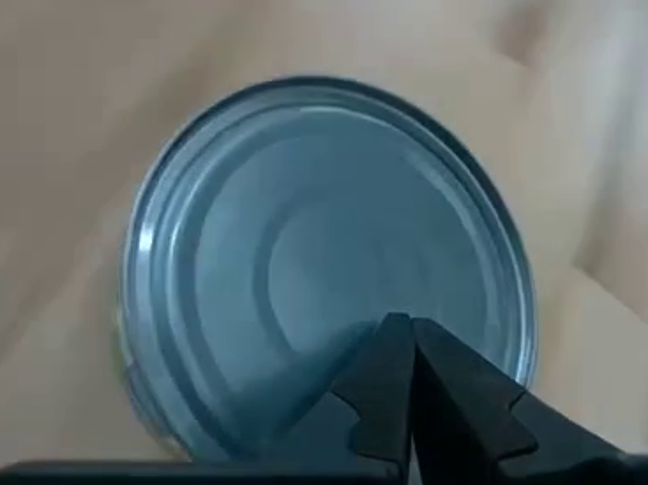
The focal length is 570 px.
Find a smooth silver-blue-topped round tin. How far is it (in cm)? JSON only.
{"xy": [318, 219], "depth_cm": 12.1}
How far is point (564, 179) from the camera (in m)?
0.177
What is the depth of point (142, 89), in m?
0.121
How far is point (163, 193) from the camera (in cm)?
10.9
